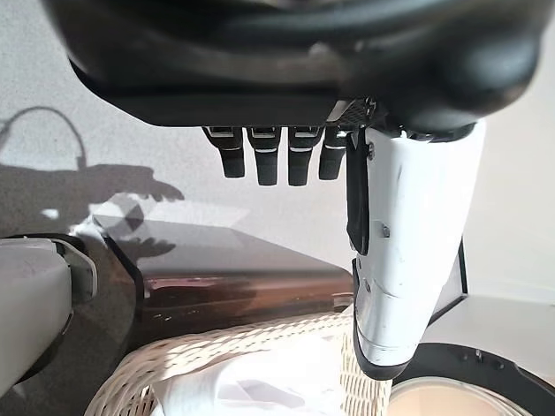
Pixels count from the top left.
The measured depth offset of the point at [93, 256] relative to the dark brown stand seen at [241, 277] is 21.8 cm.
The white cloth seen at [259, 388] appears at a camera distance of 20.5 cm.
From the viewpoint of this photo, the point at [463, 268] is 147.1 cm away.
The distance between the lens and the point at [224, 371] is 18.3 cm.
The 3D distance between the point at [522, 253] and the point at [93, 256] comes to 163.9 cm.
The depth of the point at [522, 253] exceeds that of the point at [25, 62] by 81.5 cm.
